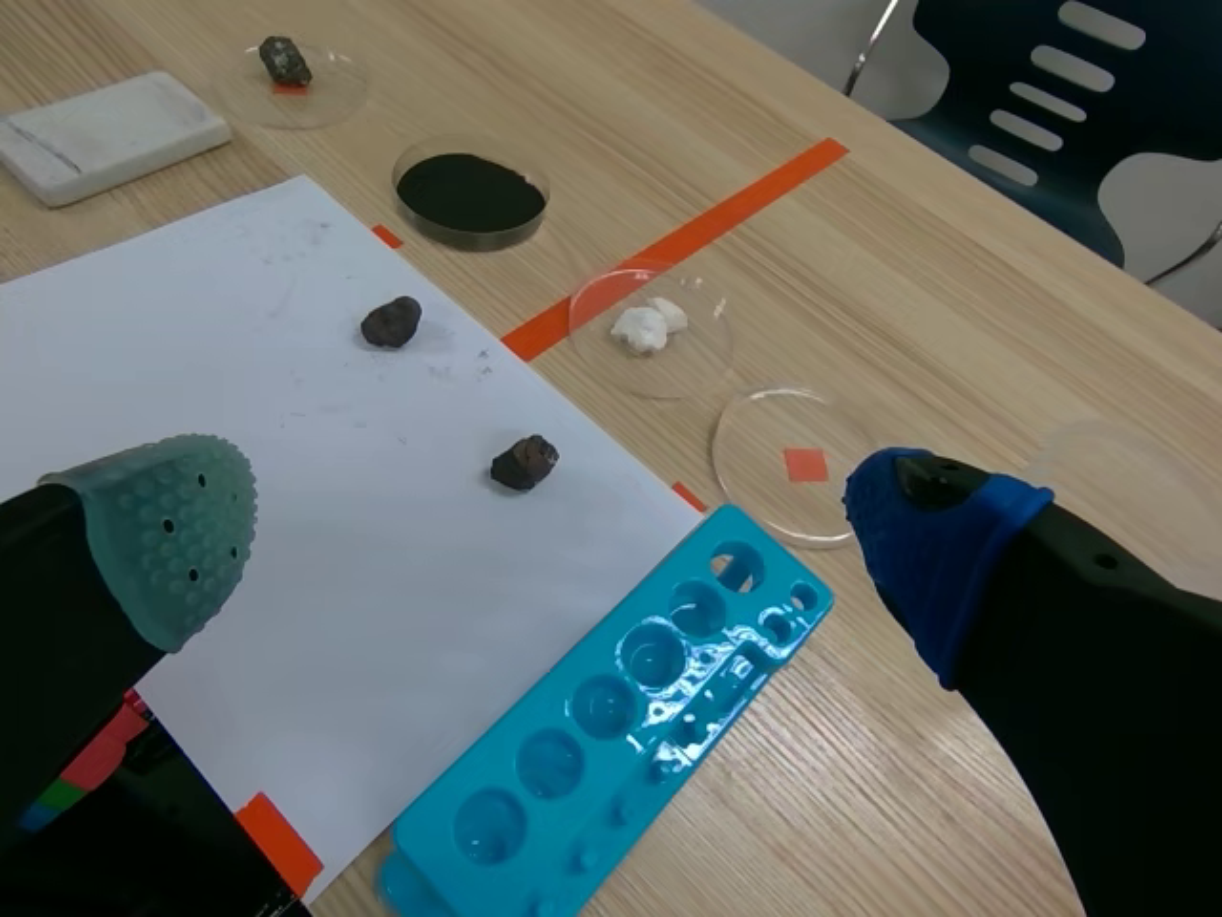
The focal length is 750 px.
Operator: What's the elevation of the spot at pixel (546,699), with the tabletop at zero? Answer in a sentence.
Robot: Relative to the tabletop, the height of the spot at pixel (546,699) is 7.4 centimetres.
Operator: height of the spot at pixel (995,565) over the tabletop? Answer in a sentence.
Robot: Measured up from the tabletop, the spot at pixel (995,565) is at 22.4 centimetres.
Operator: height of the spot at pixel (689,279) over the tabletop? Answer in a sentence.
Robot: Relative to the tabletop, the height of the spot at pixel (689,279) is 0.0 centimetres.
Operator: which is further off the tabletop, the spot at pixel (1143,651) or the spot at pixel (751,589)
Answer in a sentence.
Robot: Of the spot at pixel (1143,651) and the spot at pixel (751,589), the spot at pixel (1143,651) is higher.
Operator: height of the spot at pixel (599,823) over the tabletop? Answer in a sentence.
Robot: Measured up from the tabletop, the spot at pixel (599,823) is at 6.6 centimetres.
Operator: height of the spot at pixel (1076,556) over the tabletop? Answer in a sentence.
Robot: Measured up from the tabletop, the spot at pixel (1076,556) is at 23.3 centimetres.
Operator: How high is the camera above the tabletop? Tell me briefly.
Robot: The lens's height over the tabletop is 29.3 centimetres.
